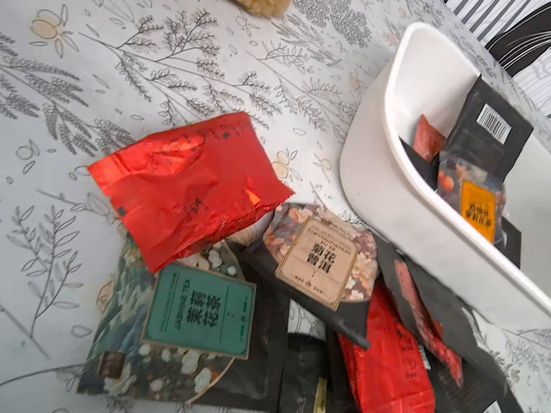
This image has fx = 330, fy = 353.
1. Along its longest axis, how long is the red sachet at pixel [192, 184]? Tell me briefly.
Around 8.1 cm long.
